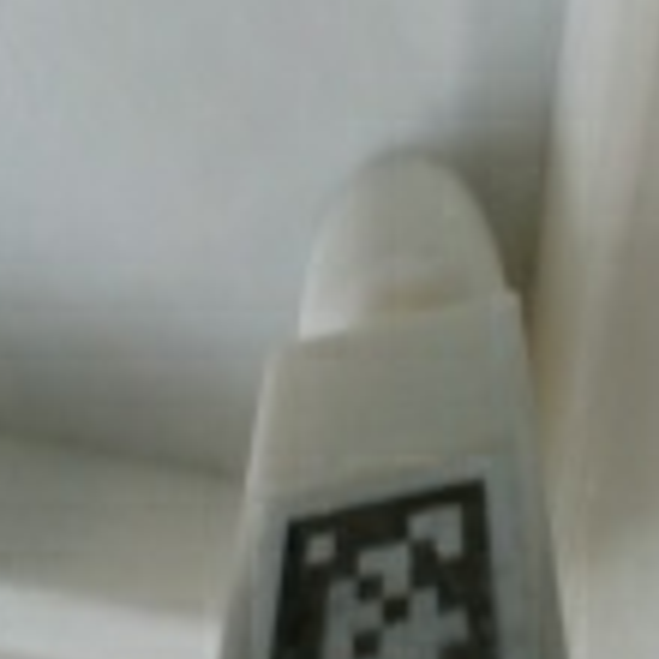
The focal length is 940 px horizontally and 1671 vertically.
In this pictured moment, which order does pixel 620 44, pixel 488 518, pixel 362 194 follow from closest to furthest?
pixel 488 518, pixel 620 44, pixel 362 194

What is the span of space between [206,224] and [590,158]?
0.195 ft

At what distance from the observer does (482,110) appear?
5.66 inches

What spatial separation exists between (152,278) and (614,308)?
0.071 metres

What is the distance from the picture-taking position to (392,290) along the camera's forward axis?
12.1 centimetres

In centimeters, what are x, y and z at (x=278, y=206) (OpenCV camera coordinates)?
(-0.8, -1.1, 14.8)

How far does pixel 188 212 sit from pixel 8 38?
2.8 cm

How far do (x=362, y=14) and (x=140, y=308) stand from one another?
0.141 feet

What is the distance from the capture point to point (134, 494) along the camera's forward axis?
15.1 centimetres

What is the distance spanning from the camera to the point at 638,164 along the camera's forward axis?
0.388 ft

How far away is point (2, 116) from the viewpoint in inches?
5.80

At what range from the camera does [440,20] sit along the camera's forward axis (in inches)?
5.57

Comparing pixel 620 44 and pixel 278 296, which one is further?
pixel 278 296

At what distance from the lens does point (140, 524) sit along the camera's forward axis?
0.481ft

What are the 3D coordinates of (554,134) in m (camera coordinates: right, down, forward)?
(0.034, -0.017, 0.141)

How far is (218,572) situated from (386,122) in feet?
0.149

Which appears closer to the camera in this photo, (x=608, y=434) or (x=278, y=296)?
(x=608, y=434)

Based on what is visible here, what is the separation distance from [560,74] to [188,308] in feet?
0.199

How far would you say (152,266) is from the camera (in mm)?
151

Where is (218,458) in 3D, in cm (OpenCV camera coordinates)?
(-1.8, 1.2, 15.7)

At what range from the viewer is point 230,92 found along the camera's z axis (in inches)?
5.71

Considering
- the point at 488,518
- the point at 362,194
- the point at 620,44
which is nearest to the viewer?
the point at 488,518

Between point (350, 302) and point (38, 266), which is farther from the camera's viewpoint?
point (38, 266)
